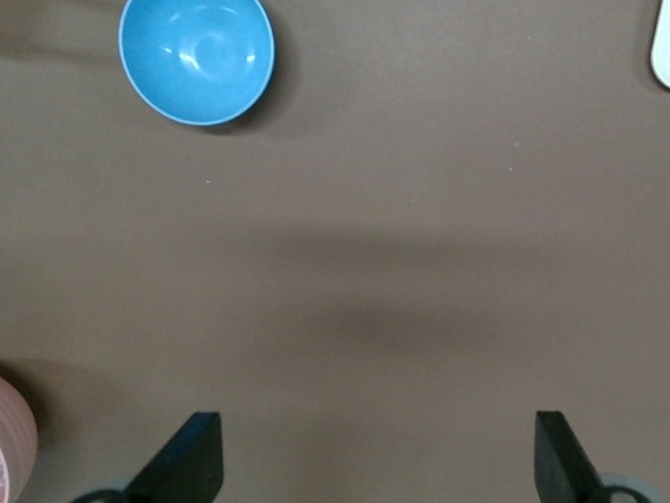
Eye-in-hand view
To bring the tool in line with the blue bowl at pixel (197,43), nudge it left.
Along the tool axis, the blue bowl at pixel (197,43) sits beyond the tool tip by 34.9 centimetres.
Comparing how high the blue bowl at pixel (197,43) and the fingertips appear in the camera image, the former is higher.
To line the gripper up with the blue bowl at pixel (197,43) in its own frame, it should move 19.3 centimetres left and 19.9 centimetres up.
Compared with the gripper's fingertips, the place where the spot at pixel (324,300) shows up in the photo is higher.
